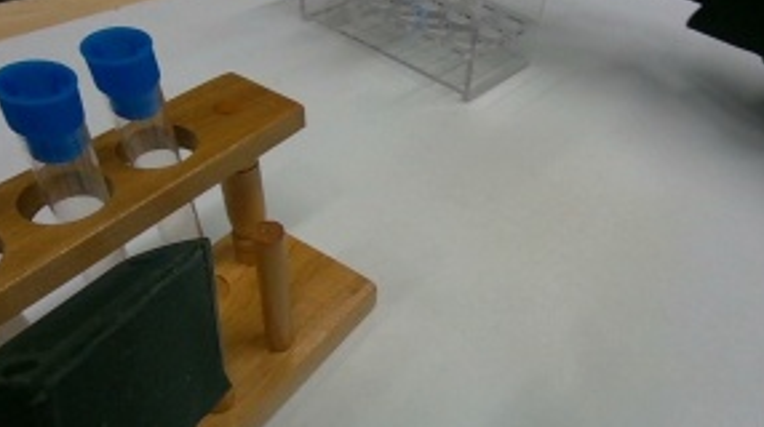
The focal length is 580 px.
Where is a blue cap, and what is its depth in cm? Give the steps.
Pixel: (118, 52)
Endpoints: (111, 27), (135, 117)
Apparent size = √((135 − 111)² + (117 − 27)²) = 93 px
Actual size ≈ 2.3 cm
Depth = focal length × actual size / apparent size = 580 × 2.3 / 93 = 14.3 cm
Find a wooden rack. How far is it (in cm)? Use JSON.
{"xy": [231, 118], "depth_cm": 18.7}
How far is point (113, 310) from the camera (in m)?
0.07
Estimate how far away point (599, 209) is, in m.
0.31
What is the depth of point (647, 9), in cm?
52.1
